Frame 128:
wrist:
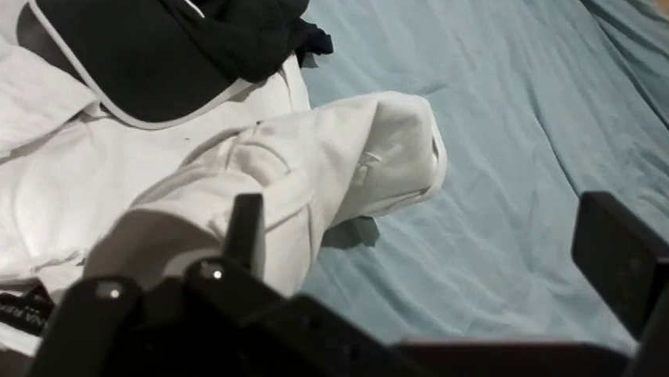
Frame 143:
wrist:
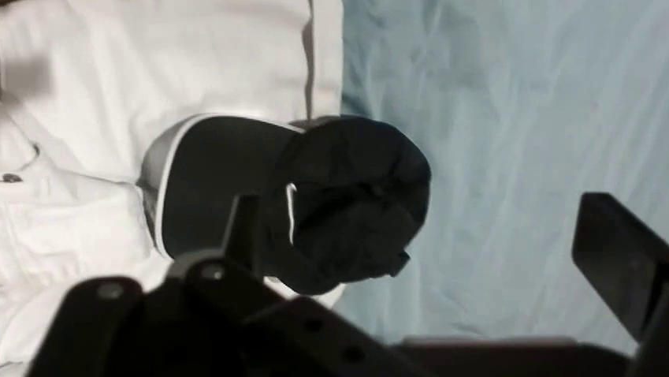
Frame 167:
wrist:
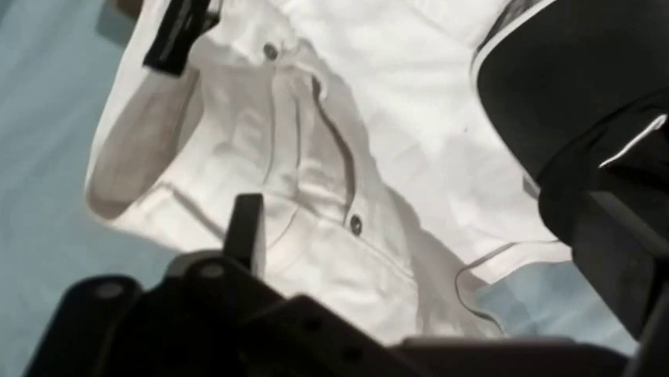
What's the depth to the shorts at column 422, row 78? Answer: about 36.0 cm
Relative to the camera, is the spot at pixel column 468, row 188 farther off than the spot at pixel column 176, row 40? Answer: yep
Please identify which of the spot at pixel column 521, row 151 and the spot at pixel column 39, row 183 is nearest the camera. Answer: the spot at pixel column 521, row 151
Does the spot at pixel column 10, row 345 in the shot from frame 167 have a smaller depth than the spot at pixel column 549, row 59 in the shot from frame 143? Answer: yep
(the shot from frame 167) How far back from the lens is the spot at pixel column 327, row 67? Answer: about 33.1 cm
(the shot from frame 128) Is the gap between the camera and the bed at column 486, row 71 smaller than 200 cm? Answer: yep
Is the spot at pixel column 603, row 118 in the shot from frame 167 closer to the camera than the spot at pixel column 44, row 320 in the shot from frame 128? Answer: nope
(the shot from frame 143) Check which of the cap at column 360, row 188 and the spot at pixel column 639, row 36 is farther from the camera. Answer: the spot at pixel column 639, row 36
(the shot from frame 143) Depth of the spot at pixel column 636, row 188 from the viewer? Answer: about 91.7 cm
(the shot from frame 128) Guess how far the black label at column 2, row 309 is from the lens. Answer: about 22.2 cm
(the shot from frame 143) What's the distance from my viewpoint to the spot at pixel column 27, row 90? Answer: about 32.5 cm
